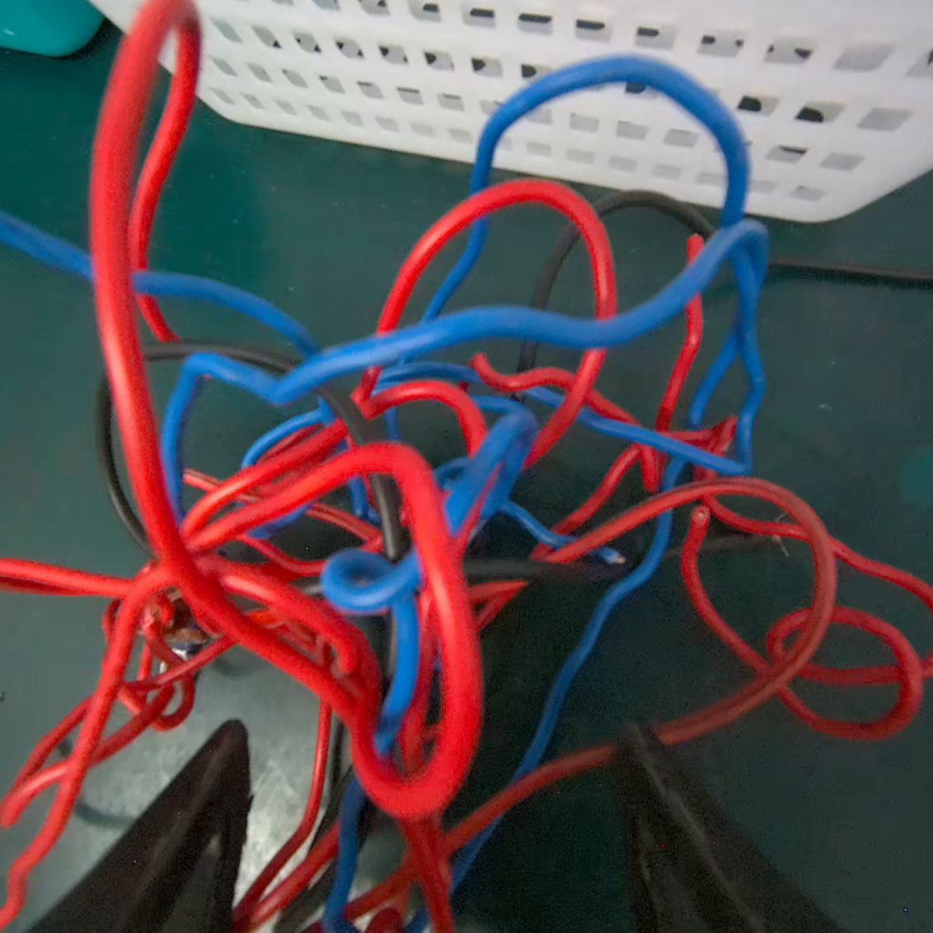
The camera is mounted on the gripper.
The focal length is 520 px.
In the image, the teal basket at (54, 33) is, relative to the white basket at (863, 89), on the left.
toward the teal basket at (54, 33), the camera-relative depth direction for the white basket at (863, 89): farther
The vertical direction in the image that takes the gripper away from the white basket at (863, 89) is down.
